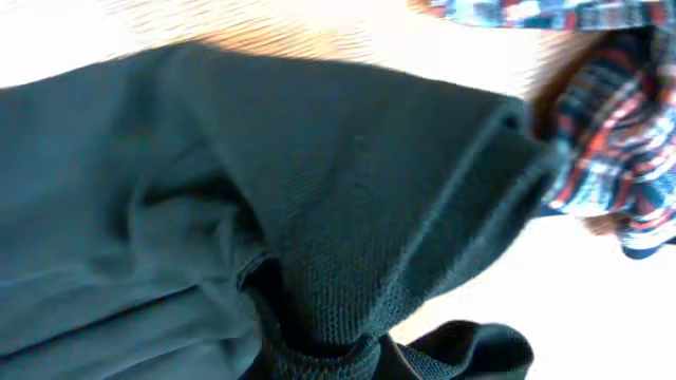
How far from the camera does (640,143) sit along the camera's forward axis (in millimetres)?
164

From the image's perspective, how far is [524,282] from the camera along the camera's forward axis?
0.246m

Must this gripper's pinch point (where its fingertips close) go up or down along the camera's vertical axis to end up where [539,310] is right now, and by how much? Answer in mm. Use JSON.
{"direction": "down", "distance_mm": 60}

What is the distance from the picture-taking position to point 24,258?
0.503 feet

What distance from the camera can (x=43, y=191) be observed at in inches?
5.79

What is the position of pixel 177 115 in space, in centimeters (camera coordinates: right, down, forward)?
(-6.4, -3.0, 13.9)

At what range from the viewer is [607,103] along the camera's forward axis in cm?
16.7

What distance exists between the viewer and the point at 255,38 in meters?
0.146

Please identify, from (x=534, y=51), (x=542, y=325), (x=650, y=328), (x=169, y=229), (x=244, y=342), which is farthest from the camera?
(x=650, y=328)

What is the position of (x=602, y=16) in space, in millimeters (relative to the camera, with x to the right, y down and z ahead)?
(131, -84, 166)

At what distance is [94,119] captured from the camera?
0.460 feet

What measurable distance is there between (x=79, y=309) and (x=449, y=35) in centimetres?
23.2

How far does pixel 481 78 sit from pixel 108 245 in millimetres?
202

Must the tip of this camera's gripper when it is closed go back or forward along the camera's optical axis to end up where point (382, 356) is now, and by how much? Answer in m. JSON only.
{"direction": "back", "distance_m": 0.033}

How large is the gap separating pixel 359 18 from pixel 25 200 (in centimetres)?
16.6

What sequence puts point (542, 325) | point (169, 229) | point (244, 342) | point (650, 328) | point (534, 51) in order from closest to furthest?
point (169, 229) → point (534, 51) → point (244, 342) → point (542, 325) → point (650, 328)

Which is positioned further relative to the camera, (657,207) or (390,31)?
(657,207)

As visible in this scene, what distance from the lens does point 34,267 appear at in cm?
15.6

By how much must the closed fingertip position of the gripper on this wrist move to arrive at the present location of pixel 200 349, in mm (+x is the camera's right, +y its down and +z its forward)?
(-81, 63, 111)

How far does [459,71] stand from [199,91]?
124 mm

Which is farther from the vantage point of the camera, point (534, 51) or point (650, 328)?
point (650, 328)

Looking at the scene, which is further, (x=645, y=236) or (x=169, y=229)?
(x=645, y=236)

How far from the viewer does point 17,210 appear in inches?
5.81

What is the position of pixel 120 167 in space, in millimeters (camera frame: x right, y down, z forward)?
(-95, -10, 151)

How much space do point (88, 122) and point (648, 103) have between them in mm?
253

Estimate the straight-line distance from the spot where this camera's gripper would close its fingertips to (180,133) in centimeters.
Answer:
10.1

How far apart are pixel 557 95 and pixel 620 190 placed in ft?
0.206
